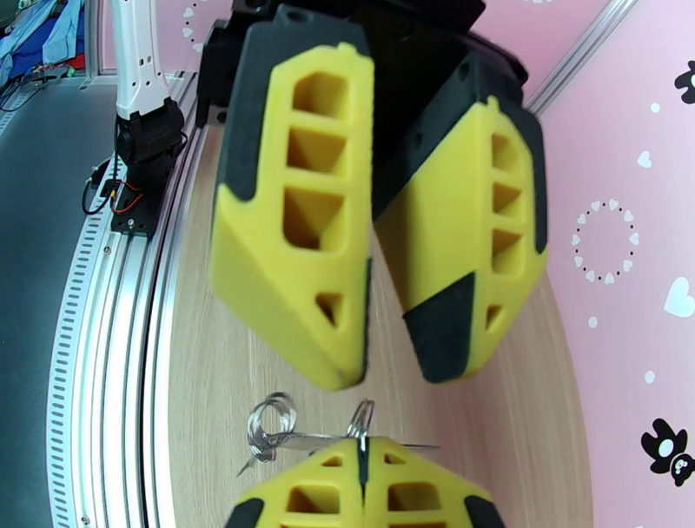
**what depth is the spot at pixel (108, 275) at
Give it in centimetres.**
38 centimetres, roughly.

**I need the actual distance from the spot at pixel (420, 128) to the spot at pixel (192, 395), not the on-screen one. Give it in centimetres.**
Close to 38 centimetres.

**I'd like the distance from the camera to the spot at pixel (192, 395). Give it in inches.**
Roughly 14 inches.

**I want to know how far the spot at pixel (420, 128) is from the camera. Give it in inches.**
It's about 4 inches away.

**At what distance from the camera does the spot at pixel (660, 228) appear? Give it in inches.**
It's roughly 18 inches from the lens.

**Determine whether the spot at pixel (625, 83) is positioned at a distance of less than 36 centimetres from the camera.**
no

